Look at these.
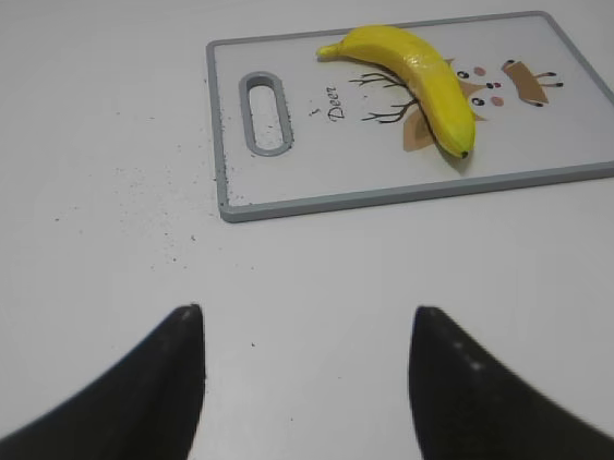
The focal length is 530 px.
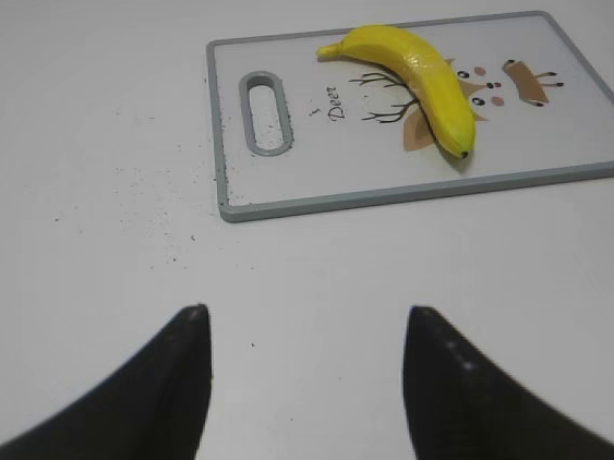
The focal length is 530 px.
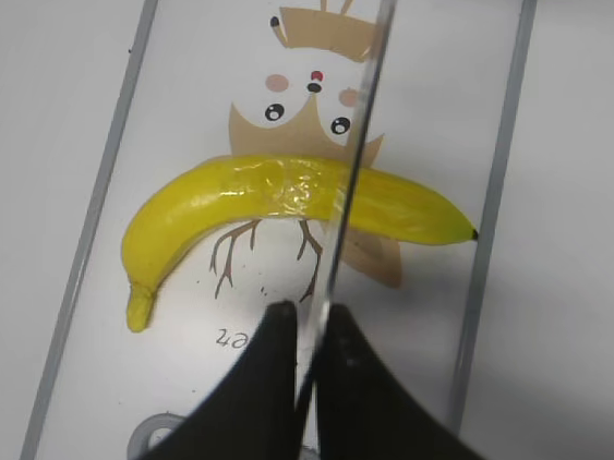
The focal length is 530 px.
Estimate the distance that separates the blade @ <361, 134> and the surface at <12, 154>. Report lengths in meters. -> 0.195
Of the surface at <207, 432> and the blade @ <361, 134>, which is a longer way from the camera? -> blade @ <361, 134>
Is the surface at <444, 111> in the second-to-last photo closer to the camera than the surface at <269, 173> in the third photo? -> No
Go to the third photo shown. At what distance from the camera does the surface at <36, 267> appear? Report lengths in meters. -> 0.297
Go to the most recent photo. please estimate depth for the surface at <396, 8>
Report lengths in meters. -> 0.291
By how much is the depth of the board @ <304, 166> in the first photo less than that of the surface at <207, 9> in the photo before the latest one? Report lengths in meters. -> 0.143
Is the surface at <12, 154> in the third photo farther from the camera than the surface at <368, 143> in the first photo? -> No
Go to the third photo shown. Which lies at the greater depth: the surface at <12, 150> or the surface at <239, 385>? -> surface at <12, 150>
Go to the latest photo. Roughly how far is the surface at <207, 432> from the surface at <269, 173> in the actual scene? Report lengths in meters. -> 0.197
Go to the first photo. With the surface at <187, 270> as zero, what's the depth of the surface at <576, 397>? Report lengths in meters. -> -0.054
